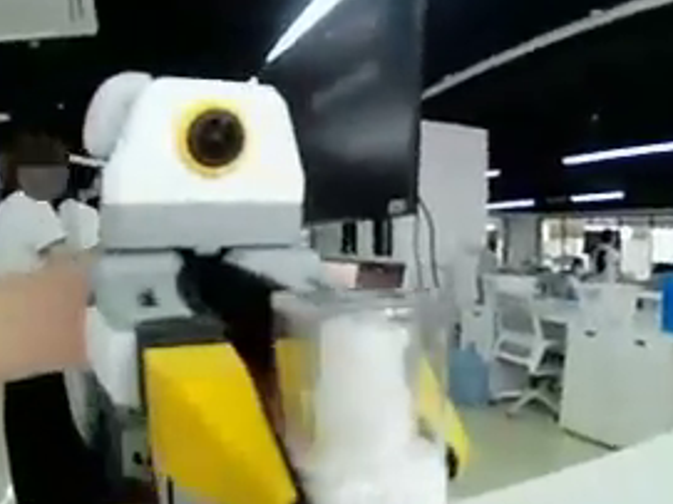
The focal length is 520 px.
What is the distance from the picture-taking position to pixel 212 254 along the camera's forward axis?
192mm

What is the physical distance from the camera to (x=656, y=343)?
2.384m

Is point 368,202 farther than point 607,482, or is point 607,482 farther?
point 607,482

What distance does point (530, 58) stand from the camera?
367.3cm

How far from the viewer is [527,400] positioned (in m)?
3.457

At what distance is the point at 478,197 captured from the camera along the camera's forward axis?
5.241 metres

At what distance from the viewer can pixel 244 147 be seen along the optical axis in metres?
0.186

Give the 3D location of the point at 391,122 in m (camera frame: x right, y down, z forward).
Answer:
(0.062, -0.152, 0.595)

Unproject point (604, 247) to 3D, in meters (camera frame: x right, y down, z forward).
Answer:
(2.739, -0.118, 4.867)

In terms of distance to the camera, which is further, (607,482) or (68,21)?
(68,21)

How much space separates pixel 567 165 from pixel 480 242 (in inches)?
62.07

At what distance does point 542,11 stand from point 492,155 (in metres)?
2.943

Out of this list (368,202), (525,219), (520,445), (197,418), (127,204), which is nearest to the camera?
(197,418)

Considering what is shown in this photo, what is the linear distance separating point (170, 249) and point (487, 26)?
3.650 metres

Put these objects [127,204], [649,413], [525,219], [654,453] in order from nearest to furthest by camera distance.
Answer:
[127,204] → [654,453] → [649,413] → [525,219]

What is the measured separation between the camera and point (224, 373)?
0.358 feet

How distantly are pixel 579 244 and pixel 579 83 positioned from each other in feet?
6.687

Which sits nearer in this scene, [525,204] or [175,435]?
[175,435]

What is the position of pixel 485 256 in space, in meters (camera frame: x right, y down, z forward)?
(1.233, 0.025, 4.217)

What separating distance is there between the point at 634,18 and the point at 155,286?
3597mm

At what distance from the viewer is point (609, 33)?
118.78 inches

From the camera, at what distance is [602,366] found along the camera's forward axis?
270.5 cm

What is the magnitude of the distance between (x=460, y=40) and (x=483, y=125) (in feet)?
6.271
